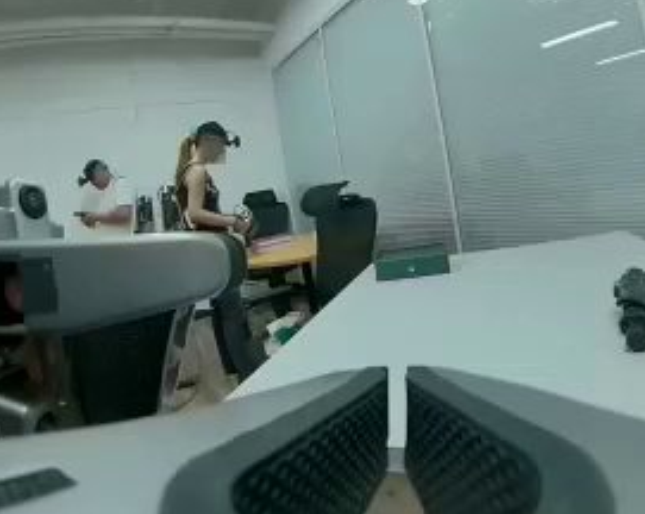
The estimated depth of the point at column 579, row 215 from the camera is 118.4 cm.
The depth of the point at column 353, row 362 is 68.2 cm.
From where the picture was taken, the point at column 424, row 358 is about 63.3 cm away.
From the camera's viewpoint, the closer of the point at column 424, row 44 and the point at column 282, row 220 is the point at column 424, row 44.
From the viewpoint of this photo, the point at column 386, row 346 is 71.7 cm away.
In camera coordinates, the point at column 262, row 108 has a depth of 313.1 cm.
